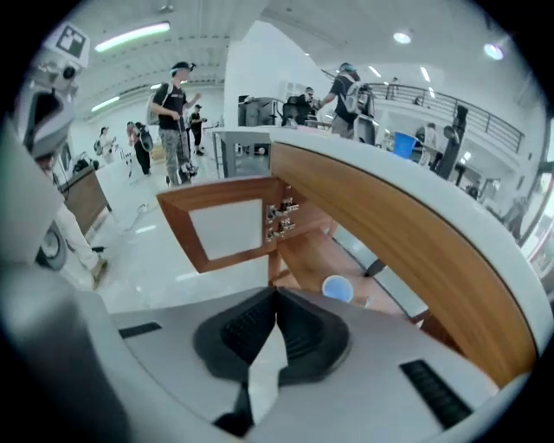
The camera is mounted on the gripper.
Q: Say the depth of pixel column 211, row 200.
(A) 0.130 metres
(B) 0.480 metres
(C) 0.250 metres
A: C
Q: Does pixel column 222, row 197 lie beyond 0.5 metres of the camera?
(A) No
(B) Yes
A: A
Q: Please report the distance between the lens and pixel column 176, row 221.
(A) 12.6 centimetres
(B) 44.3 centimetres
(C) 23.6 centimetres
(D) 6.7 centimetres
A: C
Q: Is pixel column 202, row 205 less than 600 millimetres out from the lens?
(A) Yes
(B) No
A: A
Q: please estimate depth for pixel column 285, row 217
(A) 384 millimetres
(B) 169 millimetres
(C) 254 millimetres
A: A
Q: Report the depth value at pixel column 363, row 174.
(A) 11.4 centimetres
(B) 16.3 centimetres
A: A
